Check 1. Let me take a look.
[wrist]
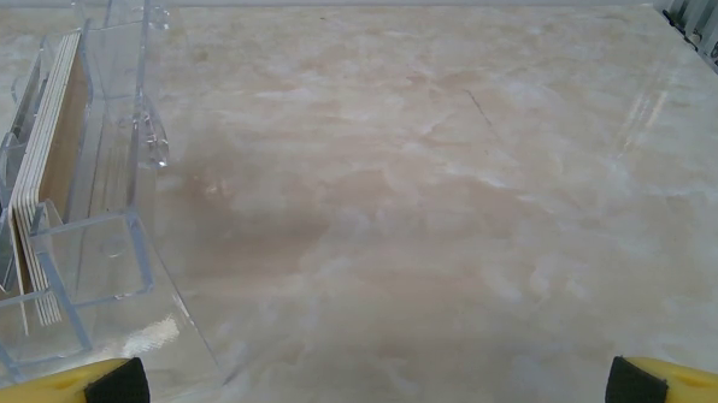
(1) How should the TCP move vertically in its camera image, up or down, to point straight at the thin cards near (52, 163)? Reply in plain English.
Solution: Needs to go up.
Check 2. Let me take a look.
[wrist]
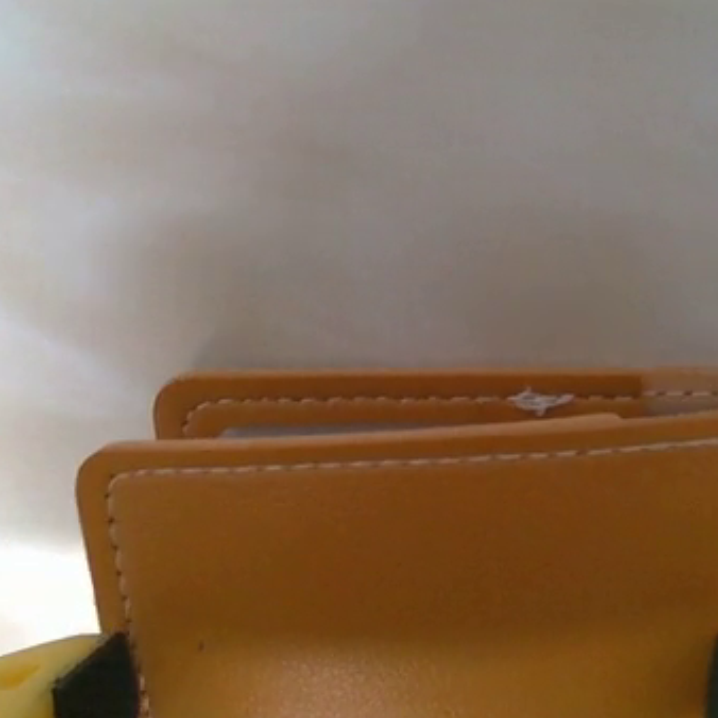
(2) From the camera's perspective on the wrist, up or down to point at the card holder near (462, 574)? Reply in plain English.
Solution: Up, as the camera sees it.
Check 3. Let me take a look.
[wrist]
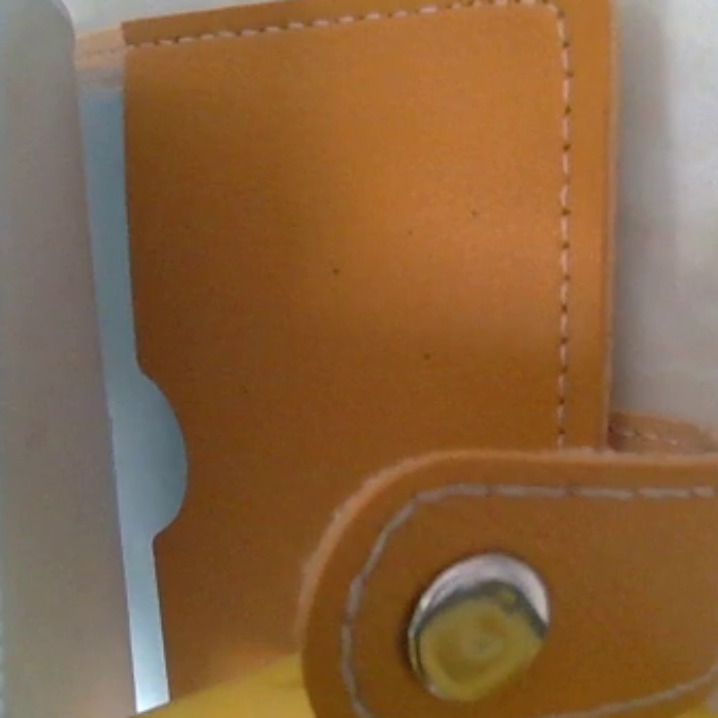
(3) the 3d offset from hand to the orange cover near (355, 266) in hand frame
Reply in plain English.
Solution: 0.007 metres left, 0.044 metres up and 0.013 metres forward from the fingertips.
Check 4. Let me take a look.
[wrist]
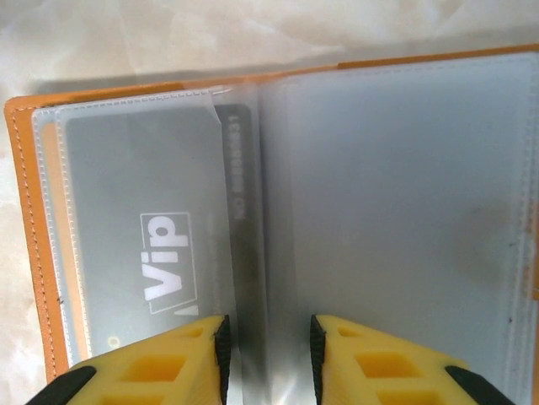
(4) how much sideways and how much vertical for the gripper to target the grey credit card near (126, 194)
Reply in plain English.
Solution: You'd go 0.041 metres left and 0.035 metres up.
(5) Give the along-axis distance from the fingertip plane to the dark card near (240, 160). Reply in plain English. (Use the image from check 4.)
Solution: Approx. 0.014 metres.
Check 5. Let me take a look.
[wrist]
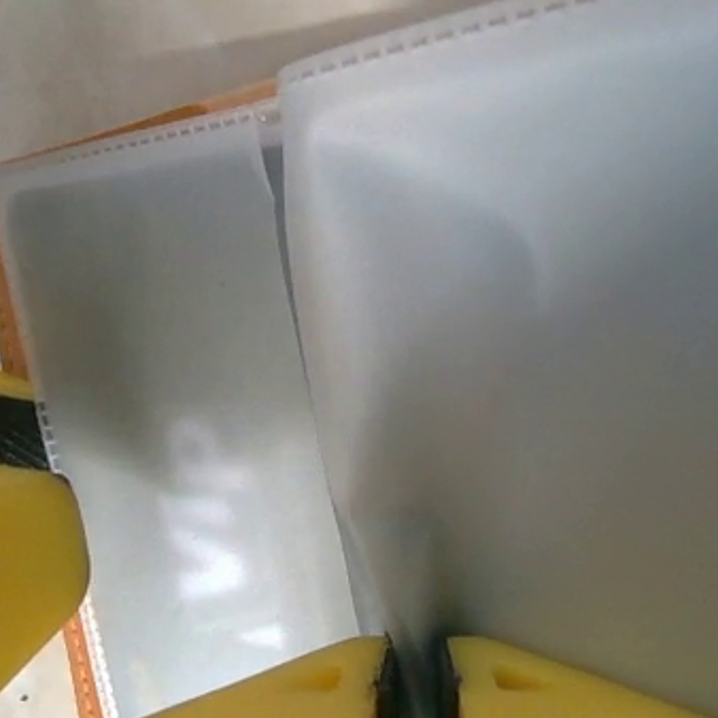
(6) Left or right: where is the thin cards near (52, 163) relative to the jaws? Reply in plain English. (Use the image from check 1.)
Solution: Going by the photo, left.
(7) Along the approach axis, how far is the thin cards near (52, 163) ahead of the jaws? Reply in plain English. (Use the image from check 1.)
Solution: Close to 0.052 metres.
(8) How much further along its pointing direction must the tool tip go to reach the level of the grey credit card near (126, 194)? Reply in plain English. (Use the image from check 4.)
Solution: Around 0.017 metres forward.
